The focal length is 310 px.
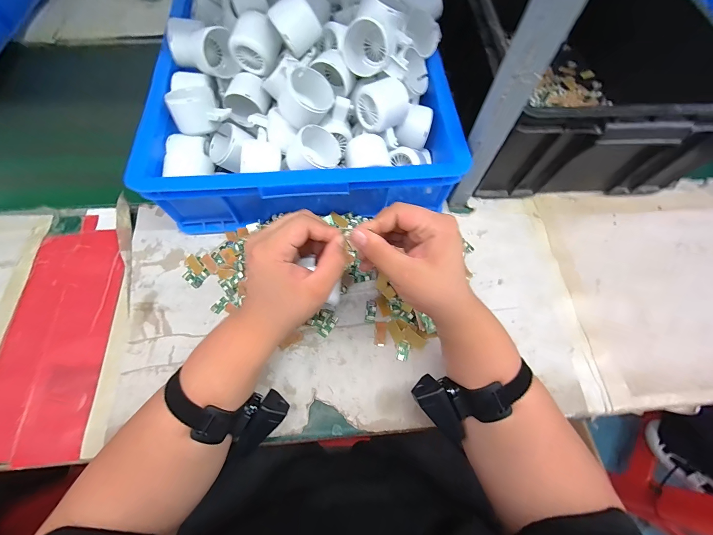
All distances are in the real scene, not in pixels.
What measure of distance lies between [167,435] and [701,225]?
81.0 centimetres

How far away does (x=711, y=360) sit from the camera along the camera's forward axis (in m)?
0.42

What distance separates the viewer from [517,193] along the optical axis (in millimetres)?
504

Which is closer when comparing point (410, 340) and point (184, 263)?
point (410, 340)

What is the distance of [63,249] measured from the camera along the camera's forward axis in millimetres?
464

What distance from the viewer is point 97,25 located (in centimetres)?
66.2

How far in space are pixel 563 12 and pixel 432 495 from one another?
0.51 meters

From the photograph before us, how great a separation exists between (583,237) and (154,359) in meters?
0.66

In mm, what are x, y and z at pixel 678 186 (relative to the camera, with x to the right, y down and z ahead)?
(562, -141, 536)

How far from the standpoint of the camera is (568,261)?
0.47 metres

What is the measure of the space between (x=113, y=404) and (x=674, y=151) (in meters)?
0.82

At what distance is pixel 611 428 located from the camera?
3.470 feet

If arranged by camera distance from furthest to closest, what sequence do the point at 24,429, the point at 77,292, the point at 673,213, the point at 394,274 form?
the point at 673,213 → the point at 77,292 → the point at 24,429 → the point at 394,274

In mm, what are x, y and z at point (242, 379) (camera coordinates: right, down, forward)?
(-110, 109, 299)

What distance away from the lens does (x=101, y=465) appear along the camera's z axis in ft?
0.96

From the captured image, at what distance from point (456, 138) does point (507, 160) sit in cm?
9.3

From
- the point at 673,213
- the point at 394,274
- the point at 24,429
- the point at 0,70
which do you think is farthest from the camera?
the point at 0,70

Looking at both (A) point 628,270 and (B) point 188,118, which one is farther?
(A) point 628,270

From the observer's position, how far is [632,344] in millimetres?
426

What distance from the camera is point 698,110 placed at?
0.37 meters

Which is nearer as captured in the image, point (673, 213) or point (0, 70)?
point (673, 213)

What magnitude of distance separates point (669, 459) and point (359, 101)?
1258 mm

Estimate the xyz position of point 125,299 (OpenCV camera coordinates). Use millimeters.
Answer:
(-323, 45, 429)
